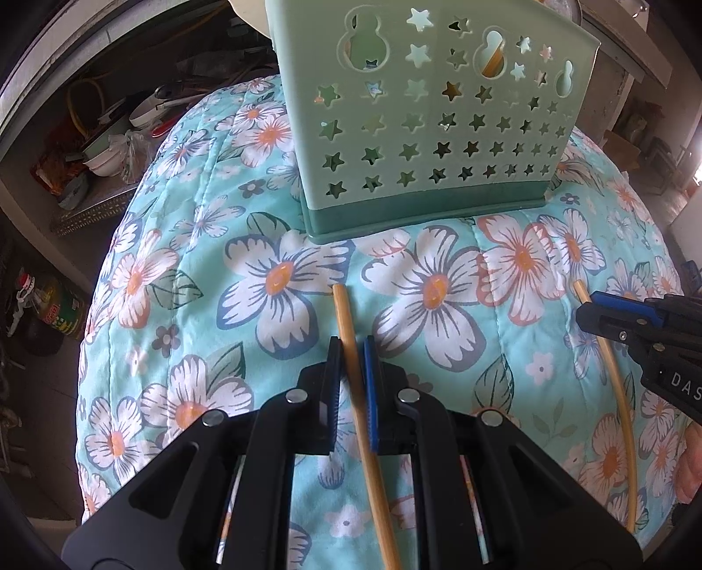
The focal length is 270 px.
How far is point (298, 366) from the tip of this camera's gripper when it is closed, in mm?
30

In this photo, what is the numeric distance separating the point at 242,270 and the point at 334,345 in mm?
64

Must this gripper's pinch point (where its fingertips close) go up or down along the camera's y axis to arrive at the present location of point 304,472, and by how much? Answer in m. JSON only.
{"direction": "down", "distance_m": 0.046}

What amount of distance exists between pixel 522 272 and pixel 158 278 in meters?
0.208

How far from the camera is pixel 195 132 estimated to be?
21.3 centimetres

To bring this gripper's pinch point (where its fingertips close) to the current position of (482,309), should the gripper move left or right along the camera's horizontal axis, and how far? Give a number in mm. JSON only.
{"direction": "right", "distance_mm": 66}

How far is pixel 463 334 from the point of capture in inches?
4.74

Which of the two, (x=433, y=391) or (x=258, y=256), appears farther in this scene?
(x=258, y=256)

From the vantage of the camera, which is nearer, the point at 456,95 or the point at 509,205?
the point at 456,95

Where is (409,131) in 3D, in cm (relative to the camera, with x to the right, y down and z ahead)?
(2.6, -6.7, 10.8)

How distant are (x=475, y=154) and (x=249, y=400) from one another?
6.54 inches

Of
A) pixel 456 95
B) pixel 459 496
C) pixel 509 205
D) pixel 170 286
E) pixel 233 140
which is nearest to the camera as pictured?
pixel 459 496

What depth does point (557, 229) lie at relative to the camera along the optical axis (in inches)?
5.63

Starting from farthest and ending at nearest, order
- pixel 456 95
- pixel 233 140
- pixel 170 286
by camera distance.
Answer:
pixel 233 140
pixel 170 286
pixel 456 95

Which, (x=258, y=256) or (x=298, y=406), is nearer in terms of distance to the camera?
(x=298, y=406)

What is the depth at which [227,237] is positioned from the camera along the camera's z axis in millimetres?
142

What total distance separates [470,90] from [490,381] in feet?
0.445

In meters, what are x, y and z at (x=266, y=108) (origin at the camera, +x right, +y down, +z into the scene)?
(-0.083, -0.165, 0.215)

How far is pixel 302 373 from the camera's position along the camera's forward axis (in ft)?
0.307

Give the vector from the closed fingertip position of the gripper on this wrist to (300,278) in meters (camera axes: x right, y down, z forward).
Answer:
(-0.026, -0.035, 0.001)

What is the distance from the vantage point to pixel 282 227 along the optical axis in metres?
0.150

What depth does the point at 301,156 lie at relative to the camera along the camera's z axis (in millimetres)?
109

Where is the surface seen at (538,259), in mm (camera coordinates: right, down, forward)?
(111, -12, 134)

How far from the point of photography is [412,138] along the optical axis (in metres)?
0.111

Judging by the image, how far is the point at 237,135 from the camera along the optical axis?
0.648 ft

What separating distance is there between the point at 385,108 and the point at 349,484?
157 mm

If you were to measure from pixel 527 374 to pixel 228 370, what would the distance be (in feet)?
0.472
